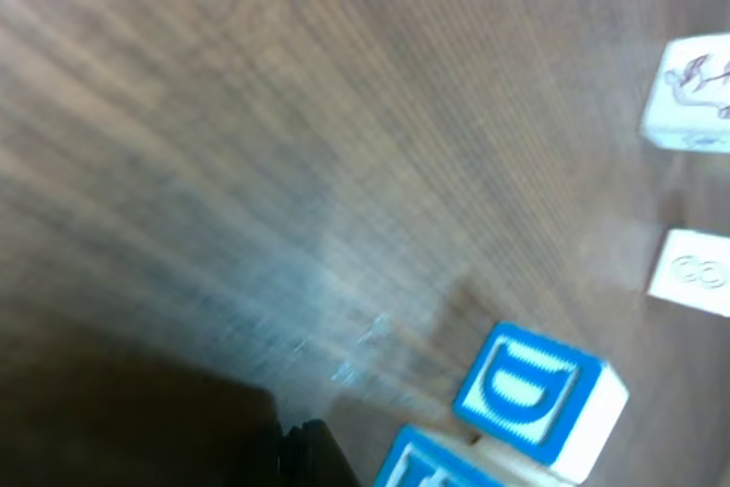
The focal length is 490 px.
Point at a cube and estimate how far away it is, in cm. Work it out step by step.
Location: (543, 395)
Edge pixels: (476, 361), (609, 434)
Size in the image = √((609 - 476)² + (434 - 361)²) = 152 px
True size ≈ 3.9 cm
Distance = focal length × true size / size in the image = 490 × 3.9 / 152 = 12.6 cm
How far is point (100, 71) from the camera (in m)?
0.060
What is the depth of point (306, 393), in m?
0.100
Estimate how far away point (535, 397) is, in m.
0.124
